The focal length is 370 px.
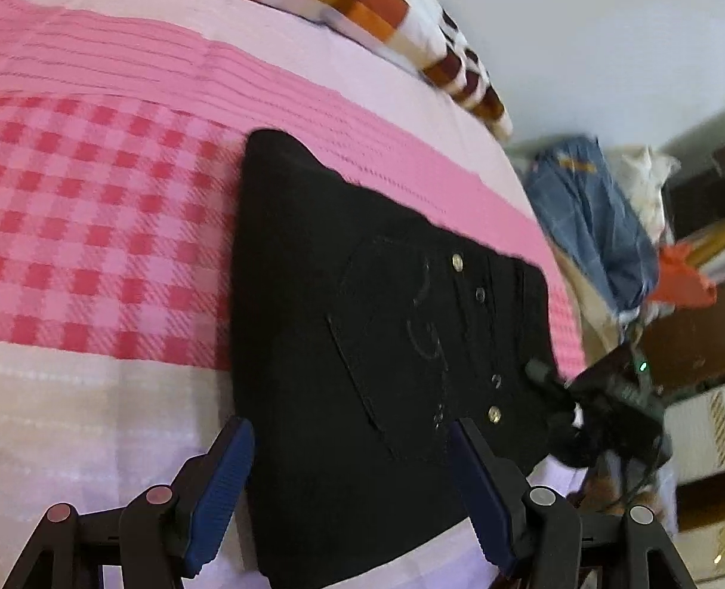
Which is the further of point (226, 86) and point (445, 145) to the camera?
point (445, 145)

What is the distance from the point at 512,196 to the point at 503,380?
427mm

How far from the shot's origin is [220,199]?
202mm

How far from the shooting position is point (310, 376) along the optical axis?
0.163 m

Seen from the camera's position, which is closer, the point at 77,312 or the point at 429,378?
the point at 77,312

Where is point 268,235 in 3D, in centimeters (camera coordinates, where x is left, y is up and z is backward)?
(4.6, 3.0, -17.7)

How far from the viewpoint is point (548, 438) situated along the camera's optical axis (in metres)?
0.286

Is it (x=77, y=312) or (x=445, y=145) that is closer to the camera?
(x=77, y=312)

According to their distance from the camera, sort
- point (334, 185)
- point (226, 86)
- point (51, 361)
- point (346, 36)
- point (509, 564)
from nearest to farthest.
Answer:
point (509, 564), point (51, 361), point (334, 185), point (226, 86), point (346, 36)

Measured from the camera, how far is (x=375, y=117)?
1.221 ft

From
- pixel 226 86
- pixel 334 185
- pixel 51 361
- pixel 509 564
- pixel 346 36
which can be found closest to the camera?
pixel 509 564

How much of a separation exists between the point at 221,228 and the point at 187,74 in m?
0.146

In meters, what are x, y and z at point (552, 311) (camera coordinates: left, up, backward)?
(-0.282, -0.021, -0.494)

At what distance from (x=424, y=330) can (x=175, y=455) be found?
6.02 inches

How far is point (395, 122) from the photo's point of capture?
0.398 metres

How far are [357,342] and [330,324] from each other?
0.058 feet

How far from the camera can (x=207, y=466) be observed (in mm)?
83

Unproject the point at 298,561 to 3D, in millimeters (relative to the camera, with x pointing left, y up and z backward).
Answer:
(27, -112, -124)

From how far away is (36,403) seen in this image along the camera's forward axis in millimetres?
101

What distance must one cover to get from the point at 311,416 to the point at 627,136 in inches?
49.24

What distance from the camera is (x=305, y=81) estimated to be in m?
0.317

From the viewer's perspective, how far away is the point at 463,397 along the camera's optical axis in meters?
0.222

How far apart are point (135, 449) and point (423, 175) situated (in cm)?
36.1
